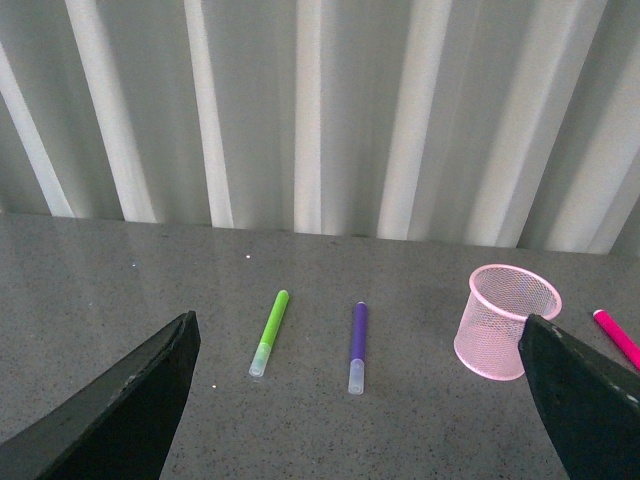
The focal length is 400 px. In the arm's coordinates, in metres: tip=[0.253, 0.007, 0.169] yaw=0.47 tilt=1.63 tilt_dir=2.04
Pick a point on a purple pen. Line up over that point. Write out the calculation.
Purple pen: at (356, 370)
Where the gripper would land: below the image
Error right in the image ≈ 0.038 m
Error up in the image ≈ 0.243 m
Image right, in the arm's axes = (cos(yaw), sin(yaw)) = (cos(0.47), sin(0.47)) = (0.892, 0.453)
Image up, in the arm's axes = (-sin(yaw), cos(yaw)) = (-0.453, 0.892)
Move = error right × image right + error up × image up = 0.038 × (0.892, 0.453) + 0.243 × (-0.453, 0.892) = (-0.076, 0.234) m
New position = tip + move = (0.253, 0.007) + (-0.076, 0.234) = (0.177, 0.241) m
Distance to move = √((-0.076)² + 0.234²) = 0.246 m
Lined up to begin with (within 0.02 m)? 0.246 ≥ 0.02, so no
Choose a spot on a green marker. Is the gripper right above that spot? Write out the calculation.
Green marker: at (261, 357)
Where the gripper would land: below the image
Error right in the image ≈ -0.065 m
Error up in the image ≈ 0.255 m
Image right, in the arm's axes = (cos(yaw), sin(yaw)) = (cos(0.47), sin(0.47)) = (0.892, 0.453)
Image up, in the arm's axes = (-sin(yaw), cos(yaw)) = (-0.453, 0.892)
Move = error right × image right + error up × image up = -0.065 × (0.892, 0.453) + 0.255 × (-0.453, 0.892) = (-0.173, 0.198) m
New position = tip + move = (0.253, 0.007) + (-0.173, 0.198) = (0.080, 0.205) m
Distance to move = √((-0.173)² + 0.198²) = 0.263 m
Lined up (within 0.02 m)? 0.263 ≥ 0.02, so no
